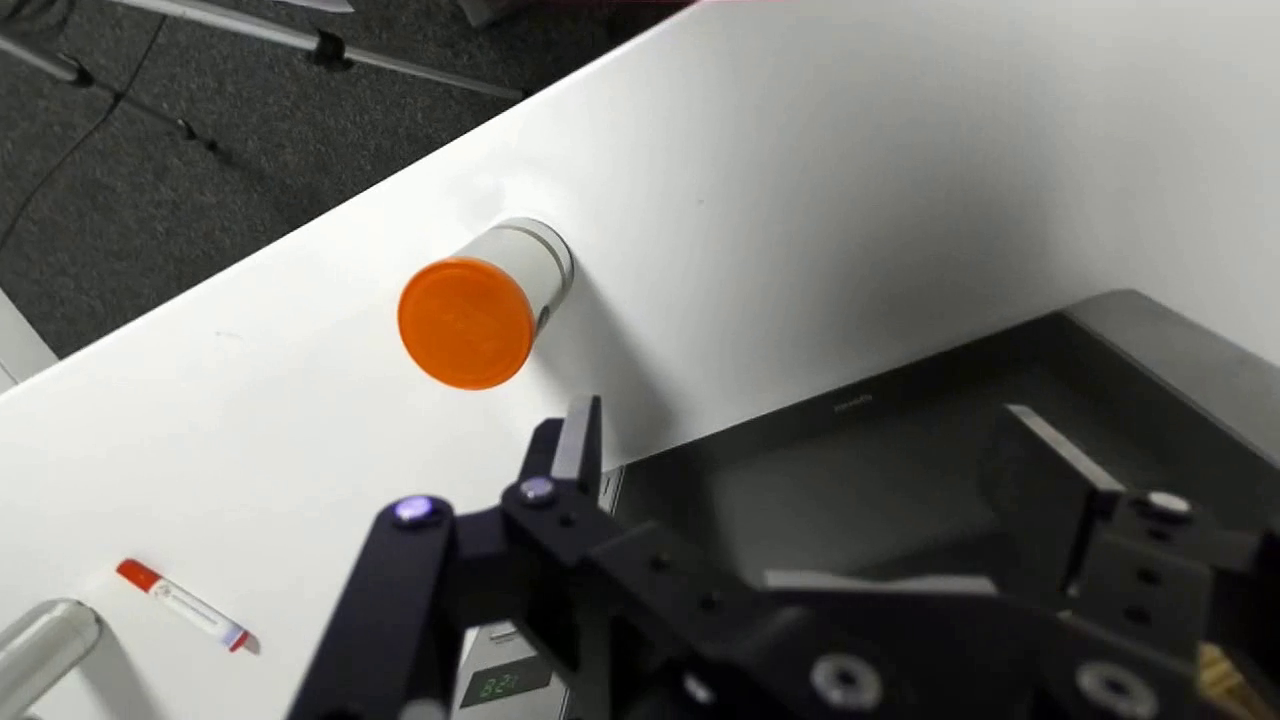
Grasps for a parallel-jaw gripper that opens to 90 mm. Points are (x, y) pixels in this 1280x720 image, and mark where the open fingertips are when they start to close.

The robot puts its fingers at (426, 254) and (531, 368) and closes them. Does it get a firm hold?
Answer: Yes

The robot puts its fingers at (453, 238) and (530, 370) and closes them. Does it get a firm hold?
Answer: Yes

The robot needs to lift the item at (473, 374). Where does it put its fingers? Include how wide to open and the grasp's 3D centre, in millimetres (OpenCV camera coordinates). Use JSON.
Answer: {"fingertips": [[428, 252], [533, 366]], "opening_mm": 90, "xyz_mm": [-87, -28, 404]}

